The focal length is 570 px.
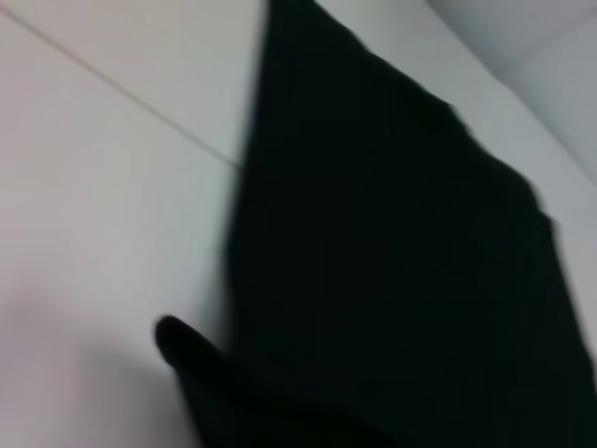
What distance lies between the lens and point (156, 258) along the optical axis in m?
0.276

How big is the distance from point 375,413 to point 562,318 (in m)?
0.381

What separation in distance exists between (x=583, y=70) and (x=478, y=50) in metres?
0.179

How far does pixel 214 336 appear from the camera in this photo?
27.9 centimetres

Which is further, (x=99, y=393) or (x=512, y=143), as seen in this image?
(x=512, y=143)

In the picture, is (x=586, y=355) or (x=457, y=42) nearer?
(x=586, y=355)

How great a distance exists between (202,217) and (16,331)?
0.395ft

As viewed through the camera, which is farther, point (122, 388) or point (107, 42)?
point (107, 42)

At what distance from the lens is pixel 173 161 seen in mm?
316

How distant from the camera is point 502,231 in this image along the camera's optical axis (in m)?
0.618

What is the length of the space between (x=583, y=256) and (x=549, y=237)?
13.5cm

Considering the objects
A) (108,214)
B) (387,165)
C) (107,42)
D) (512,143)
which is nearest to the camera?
(108,214)

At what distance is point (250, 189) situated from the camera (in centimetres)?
35.0

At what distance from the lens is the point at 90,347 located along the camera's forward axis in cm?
23.1

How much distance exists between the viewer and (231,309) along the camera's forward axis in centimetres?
29.4

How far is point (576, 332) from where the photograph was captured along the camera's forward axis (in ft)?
2.122

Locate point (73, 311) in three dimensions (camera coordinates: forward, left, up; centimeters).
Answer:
(23.3, 8.9, -3.4)

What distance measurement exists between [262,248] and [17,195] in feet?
0.447

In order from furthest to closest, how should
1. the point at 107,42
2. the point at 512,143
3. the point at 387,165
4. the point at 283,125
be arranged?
the point at 512,143, the point at 387,165, the point at 283,125, the point at 107,42

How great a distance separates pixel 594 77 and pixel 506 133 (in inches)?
9.85

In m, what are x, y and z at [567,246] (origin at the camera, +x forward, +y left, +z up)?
(0.787, -0.378, -0.026)

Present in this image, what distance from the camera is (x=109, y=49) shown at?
32.2 cm

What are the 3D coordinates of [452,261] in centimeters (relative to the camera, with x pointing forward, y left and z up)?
(50.3, -14.2, -3.0)
